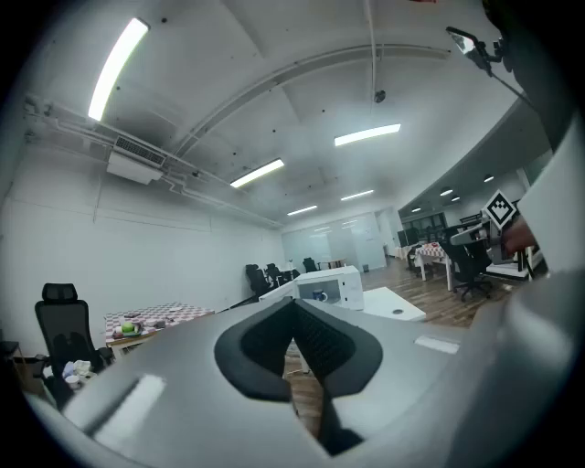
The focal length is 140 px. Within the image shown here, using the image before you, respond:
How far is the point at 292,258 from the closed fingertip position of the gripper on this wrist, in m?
5.626

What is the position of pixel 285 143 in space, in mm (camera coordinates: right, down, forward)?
(-177, -2111, 2921)

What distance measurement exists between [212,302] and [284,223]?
4280 millimetres

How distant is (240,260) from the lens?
474.7 centimetres

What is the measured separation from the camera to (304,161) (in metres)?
3.575

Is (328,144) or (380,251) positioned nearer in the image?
(328,144)

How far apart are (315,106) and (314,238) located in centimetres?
437.7

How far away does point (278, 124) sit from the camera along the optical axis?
238.7cm

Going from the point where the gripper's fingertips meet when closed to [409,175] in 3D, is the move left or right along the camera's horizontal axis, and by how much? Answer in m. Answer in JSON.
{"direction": "right", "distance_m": 3.286}

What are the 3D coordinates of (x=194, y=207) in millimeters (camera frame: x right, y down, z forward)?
(-2903, -744, 3515)

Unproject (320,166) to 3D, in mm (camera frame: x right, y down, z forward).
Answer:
(815, -1994, 3857)

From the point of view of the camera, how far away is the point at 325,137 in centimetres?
284.2

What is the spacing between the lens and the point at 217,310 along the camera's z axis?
345.7 centimetres

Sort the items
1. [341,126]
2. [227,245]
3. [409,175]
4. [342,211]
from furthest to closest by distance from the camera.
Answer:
1. [342,211]
2. [227,245]
3. [409,175]
4. [341,126]

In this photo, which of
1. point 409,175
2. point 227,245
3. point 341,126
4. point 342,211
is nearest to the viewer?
point 341,126

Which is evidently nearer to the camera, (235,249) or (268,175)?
(268,175)

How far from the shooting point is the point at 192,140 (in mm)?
2122

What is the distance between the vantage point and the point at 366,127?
2533mm

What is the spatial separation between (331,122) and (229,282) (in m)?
5.212

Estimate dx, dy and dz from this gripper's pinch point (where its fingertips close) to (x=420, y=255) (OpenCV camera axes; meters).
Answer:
(2.064, 0.312, 1.662)

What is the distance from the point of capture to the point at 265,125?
2.355m

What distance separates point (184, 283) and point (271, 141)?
4046mm

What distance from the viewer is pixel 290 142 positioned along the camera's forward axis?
2886 millimetres

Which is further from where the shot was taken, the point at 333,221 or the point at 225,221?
the point at 333,221

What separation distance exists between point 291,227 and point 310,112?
4.505 meters

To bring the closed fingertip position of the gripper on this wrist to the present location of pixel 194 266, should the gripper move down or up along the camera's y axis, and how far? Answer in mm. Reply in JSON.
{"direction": "down", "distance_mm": 849}

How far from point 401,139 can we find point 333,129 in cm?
201.5
